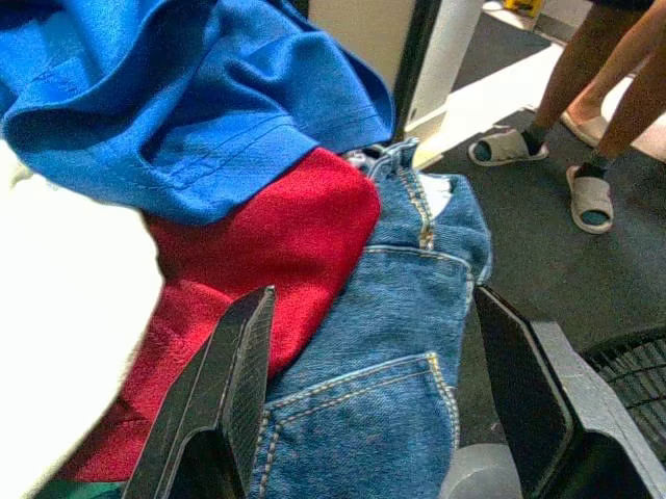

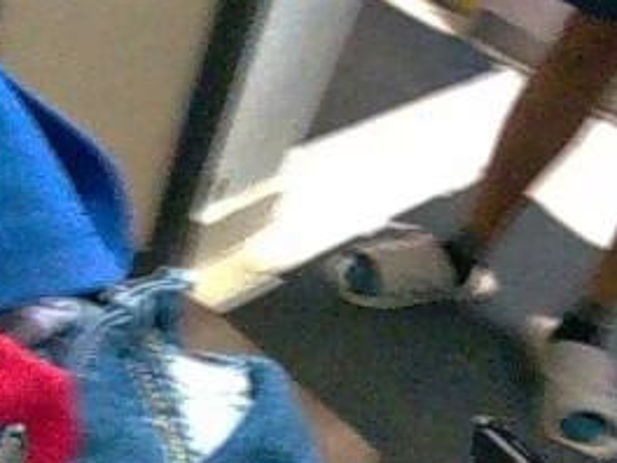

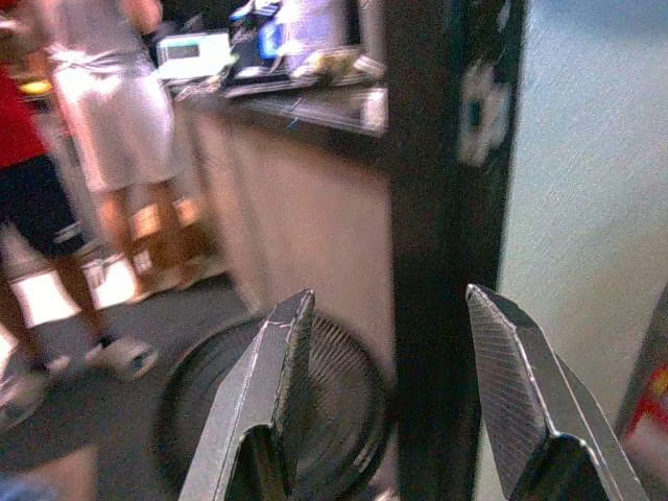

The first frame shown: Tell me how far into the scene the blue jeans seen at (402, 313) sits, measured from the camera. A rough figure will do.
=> 0.19 meters
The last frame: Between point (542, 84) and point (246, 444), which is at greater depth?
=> point (542, 84)
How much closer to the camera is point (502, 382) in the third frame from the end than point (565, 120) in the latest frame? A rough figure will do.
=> 0.21 meters
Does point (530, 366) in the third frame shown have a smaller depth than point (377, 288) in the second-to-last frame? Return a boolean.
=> true
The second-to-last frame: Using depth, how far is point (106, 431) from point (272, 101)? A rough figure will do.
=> 0.93 meters
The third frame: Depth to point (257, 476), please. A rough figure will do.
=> 0.07 meters
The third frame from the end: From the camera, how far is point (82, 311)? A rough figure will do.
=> 0.10 meters
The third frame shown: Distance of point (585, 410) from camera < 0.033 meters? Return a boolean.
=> false
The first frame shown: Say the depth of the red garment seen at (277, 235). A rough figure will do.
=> 0.14 meters
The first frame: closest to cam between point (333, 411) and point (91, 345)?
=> point (91, 345)
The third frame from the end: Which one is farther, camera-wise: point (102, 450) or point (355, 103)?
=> point (355, 103)
